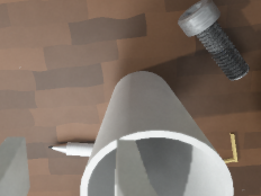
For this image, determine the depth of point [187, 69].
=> 20.9 cm
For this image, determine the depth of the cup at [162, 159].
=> 18.4 cm
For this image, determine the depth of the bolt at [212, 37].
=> 18.1 cm
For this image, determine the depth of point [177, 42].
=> 20.0 cm
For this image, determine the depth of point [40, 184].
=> 25.1 cm
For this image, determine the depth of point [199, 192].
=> 14.6 cm
